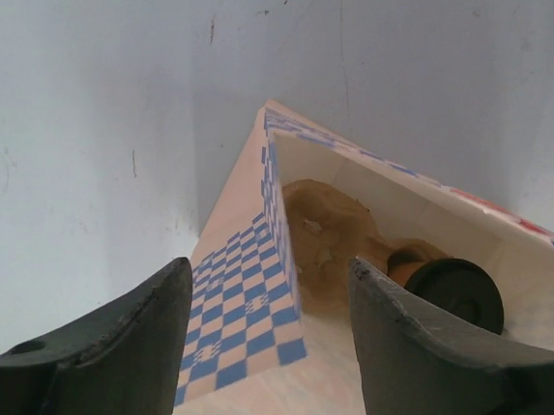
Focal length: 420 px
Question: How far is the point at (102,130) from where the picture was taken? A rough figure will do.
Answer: 0.38 m

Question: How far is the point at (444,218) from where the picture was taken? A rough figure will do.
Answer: 0.41 m

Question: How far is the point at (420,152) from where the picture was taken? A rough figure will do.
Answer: 0.40 m

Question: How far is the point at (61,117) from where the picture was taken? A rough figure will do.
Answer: 0.38 m

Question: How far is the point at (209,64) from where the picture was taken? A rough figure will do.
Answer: 0.37 m

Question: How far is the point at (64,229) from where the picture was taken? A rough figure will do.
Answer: 0.40 m

